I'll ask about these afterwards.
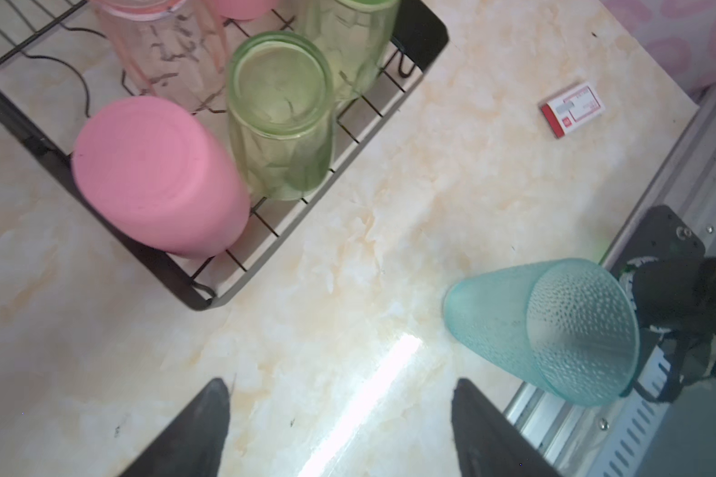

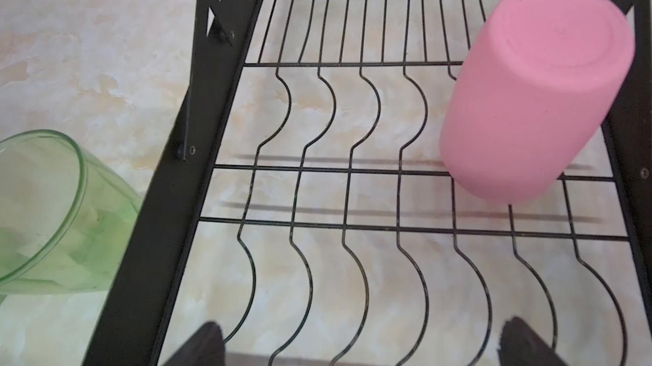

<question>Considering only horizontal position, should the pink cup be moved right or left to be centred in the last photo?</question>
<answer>left</answer>
